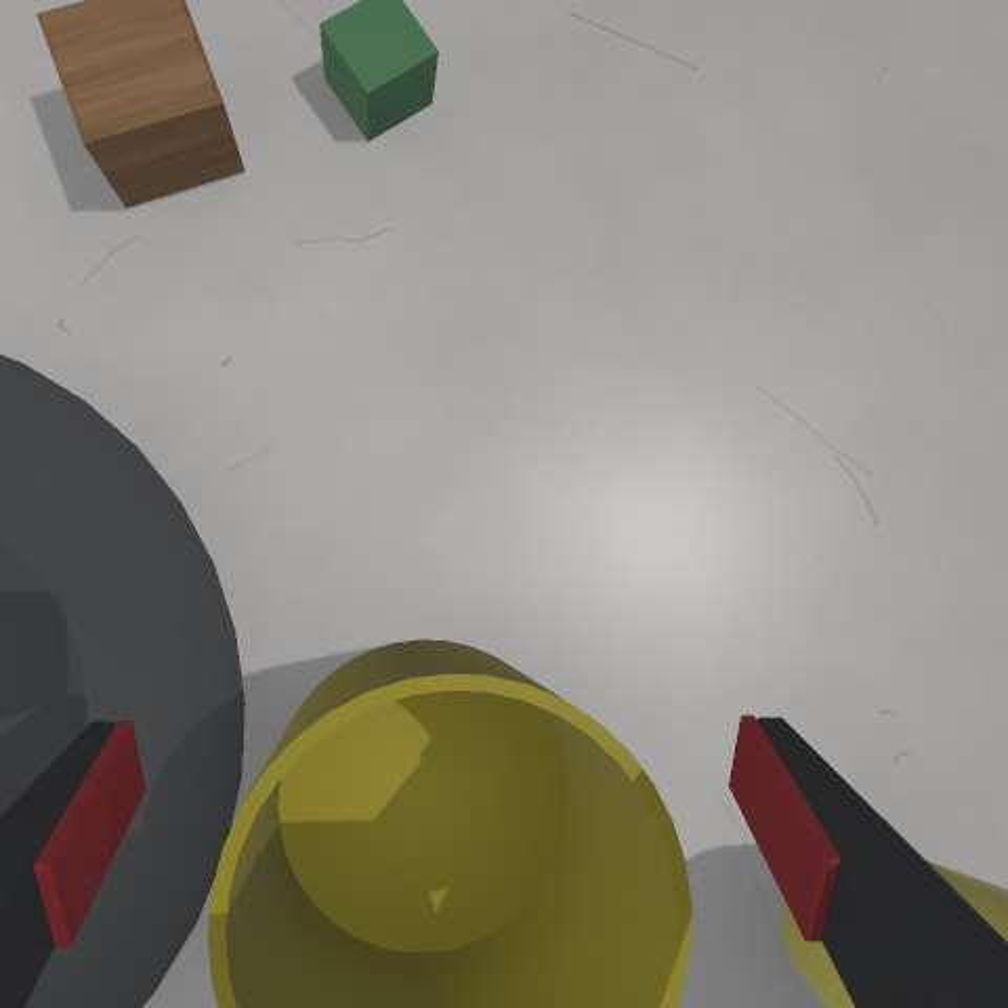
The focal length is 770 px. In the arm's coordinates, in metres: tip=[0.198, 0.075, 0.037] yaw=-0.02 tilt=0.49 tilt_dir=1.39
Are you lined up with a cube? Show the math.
Cube: at (141, 95)
Spot straight below the gripper: (412, 688)
Offset right in the image ≈ -0.068 m
Offset up in the image ≈ 0.151 m
Image right, in the arm's axes = (cos(yaw), sin(yaw)) = (cos(-0.02), sin(-0.02)) = (1.000, -0.020)
Image up, in the arm's axes = (-sin(yaw), cos(yaw)) = (0.020, 1.000)
Move = offset right * image right + offset up * image up = -0.068 * (1.000, -0.020) + 0.151 * (0.020, 1.000) = (-0.065, 0.152) m
Target = tip + move = (0.198, 0.075) + (-0.065, 0.152) = (0.133, 0.227) m
Distance to move = sqrt((-0.065)^2 + 0.152^2) = 0.165 m
Lined up (within 0.02 m)? 0.165 >= 0.02, so no
